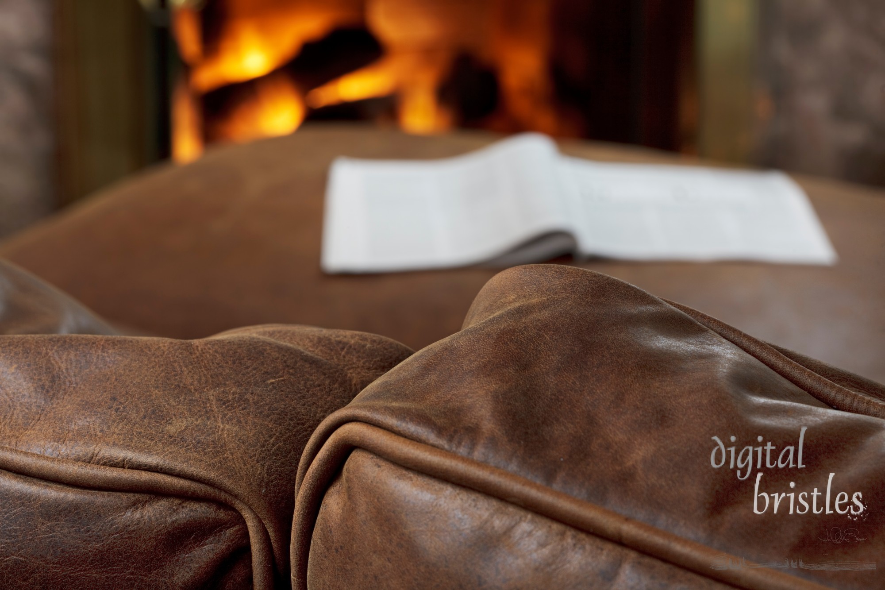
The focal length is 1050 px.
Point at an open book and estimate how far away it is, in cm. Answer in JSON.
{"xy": [558, 212], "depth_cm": 78.5}
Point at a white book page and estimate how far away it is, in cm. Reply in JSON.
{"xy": [690, 213], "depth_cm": 87.0}
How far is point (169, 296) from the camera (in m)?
0.777
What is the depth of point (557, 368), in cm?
40.6
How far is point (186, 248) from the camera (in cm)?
81.9
